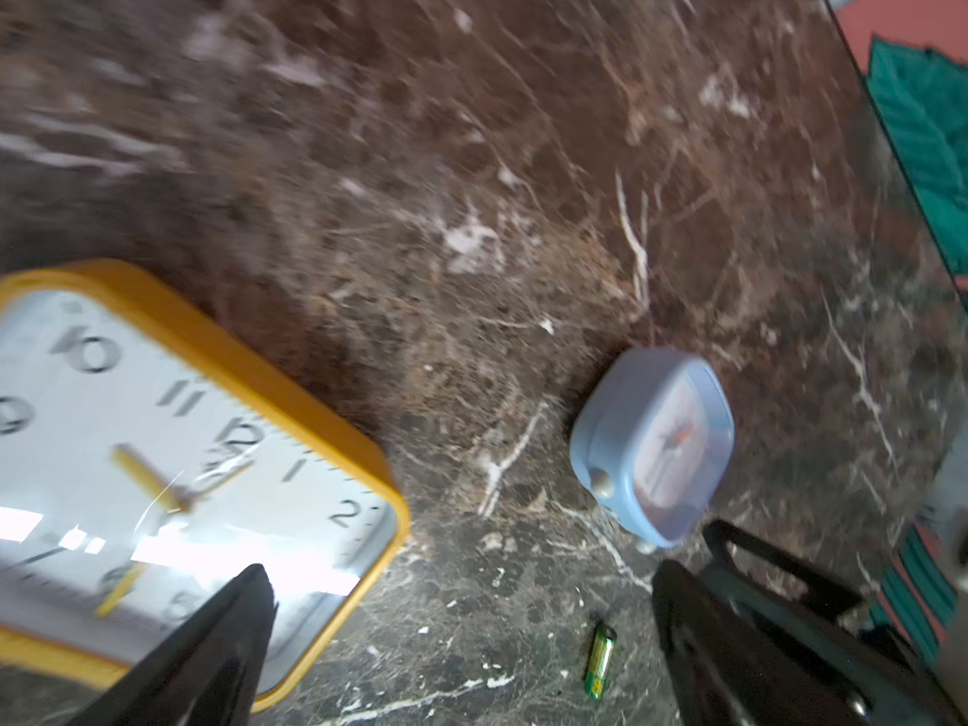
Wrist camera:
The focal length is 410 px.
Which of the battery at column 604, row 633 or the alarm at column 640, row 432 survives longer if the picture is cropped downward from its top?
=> The battery.
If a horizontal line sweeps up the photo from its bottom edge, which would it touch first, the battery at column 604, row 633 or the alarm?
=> The battery.
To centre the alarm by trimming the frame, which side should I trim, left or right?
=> Left.
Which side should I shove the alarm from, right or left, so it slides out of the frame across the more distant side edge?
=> Right.
